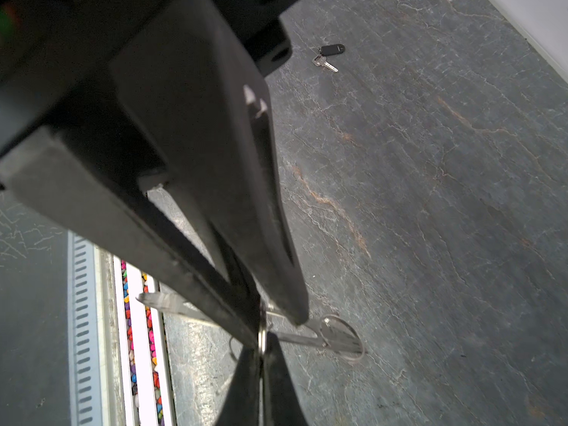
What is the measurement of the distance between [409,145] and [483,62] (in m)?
0.211

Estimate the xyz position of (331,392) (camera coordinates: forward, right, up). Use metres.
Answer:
(0.324, 0.055, -0.201)

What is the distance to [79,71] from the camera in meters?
0.044

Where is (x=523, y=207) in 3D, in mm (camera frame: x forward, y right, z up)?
(393, 328, 9)

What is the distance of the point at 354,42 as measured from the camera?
495mm

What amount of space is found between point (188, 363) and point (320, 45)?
1.804ft

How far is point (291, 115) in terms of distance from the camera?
447mm

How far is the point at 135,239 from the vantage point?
0.060 metres

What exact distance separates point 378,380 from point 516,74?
50.7cm

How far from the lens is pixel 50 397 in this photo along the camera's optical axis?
0.320 m

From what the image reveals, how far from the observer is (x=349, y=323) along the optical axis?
1.140ft

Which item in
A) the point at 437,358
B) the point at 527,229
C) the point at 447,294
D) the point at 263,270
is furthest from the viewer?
the point at 527,229

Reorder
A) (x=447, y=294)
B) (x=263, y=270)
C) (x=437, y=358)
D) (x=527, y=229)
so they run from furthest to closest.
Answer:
(x=527, y=229) → (x=447, y=294) → (x=437, y=358) → (x=263, y=270)

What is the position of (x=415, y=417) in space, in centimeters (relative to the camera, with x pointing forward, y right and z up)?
(31.9, 14.7, -21.6)

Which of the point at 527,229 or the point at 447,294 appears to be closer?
the point at 447,294

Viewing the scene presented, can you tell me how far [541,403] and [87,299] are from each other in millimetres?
580

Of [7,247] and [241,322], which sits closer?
[241,322]

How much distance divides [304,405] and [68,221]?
1.138 ft

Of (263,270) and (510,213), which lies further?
(510,213)

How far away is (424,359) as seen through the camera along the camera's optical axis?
13.24 inches

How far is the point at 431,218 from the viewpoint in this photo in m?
0.389

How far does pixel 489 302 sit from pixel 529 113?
293 millimetres

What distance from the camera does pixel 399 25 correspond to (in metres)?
0.505
